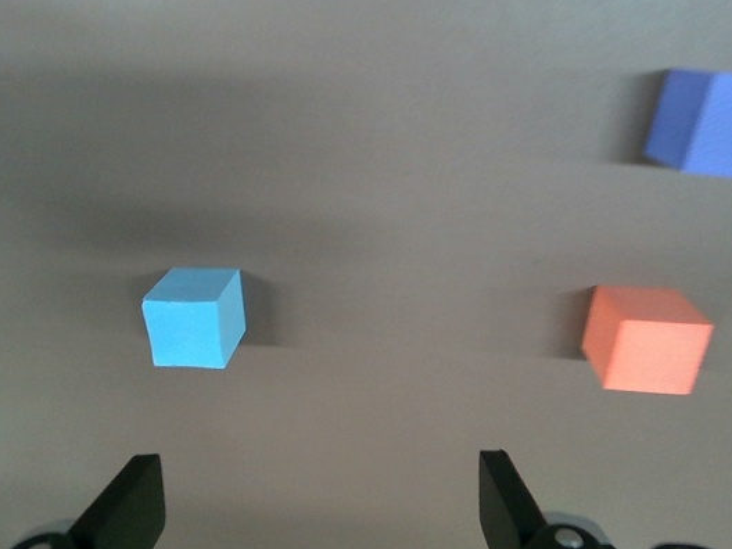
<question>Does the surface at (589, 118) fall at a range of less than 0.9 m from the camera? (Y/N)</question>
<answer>Y</answer>
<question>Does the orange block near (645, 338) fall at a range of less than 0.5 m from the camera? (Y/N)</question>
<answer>Y</answer>
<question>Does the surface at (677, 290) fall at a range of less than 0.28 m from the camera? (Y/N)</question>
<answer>N</answer>
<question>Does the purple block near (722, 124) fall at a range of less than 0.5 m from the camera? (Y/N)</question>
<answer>Y</answer>
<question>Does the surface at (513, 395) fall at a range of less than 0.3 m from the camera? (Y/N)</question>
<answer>N</answer>
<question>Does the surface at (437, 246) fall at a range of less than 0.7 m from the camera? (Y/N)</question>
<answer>Y</answer>
